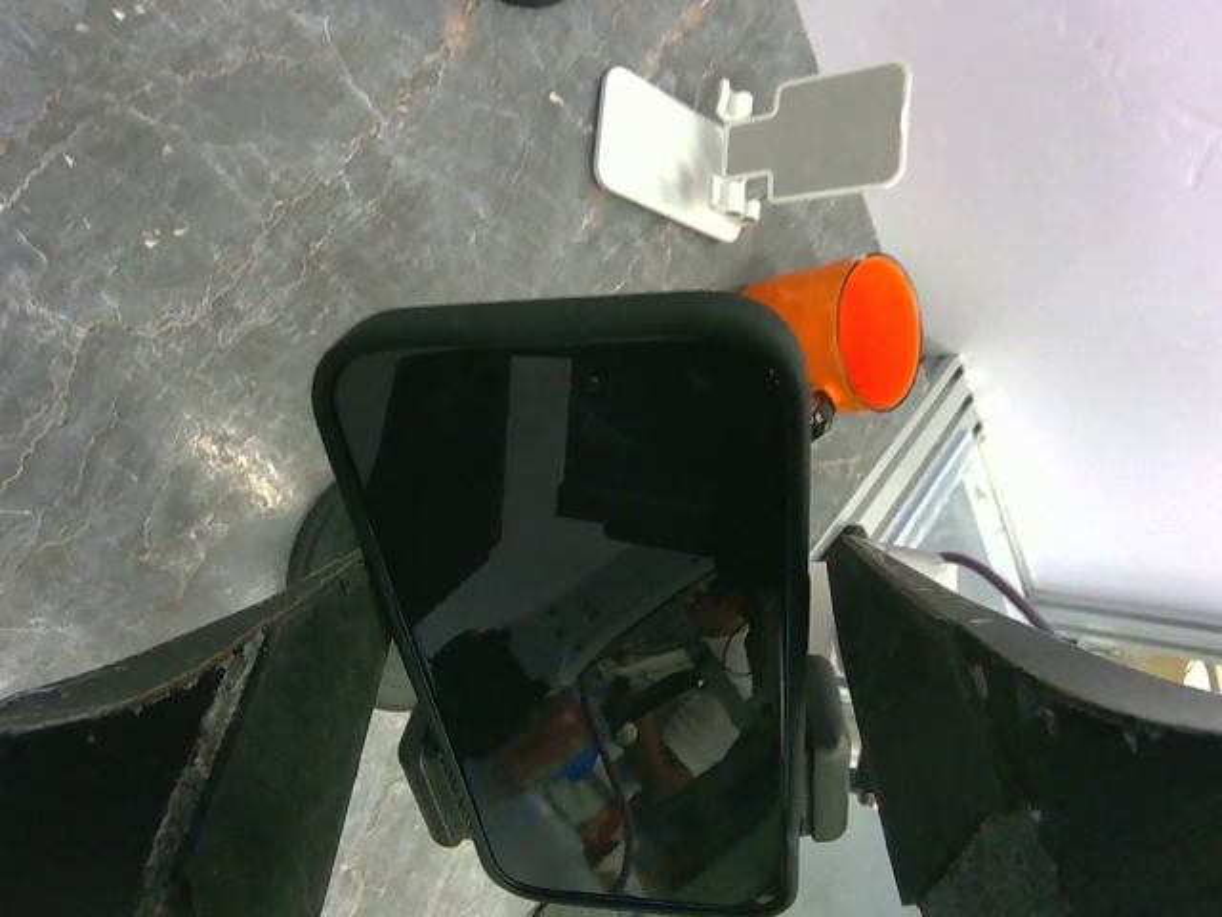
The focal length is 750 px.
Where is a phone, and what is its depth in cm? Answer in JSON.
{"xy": [569, 476], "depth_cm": 11.1}
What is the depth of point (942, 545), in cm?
63.8
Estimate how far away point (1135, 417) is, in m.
0.578
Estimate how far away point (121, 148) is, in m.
0.256
